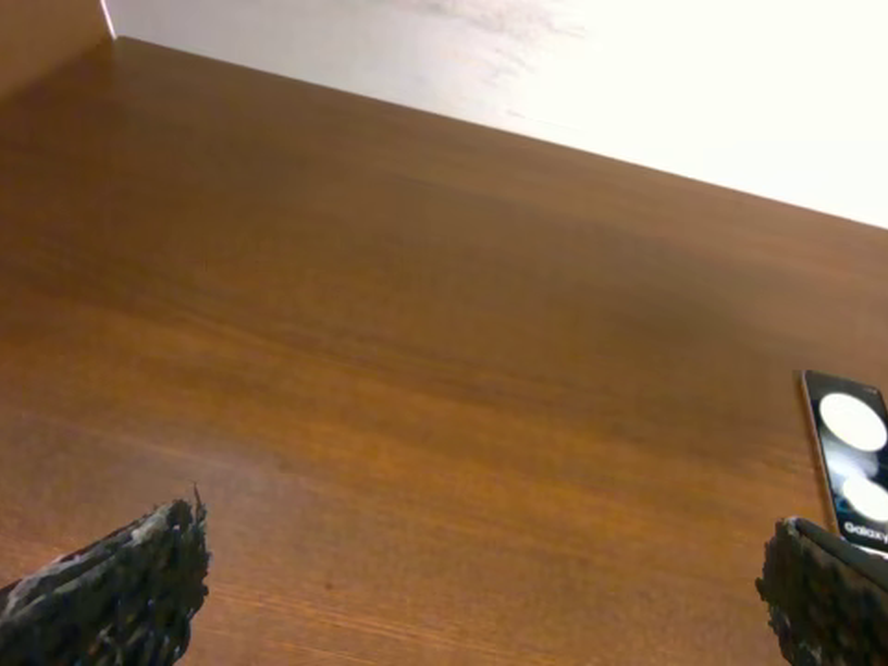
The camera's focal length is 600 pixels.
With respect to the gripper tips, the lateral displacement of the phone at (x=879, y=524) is 27.8 centimeters right.
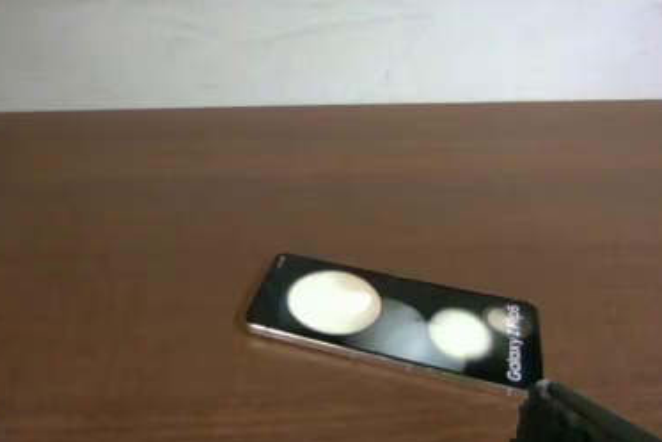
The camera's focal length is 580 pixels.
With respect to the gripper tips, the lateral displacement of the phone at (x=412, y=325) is 8.8 centimeters right.
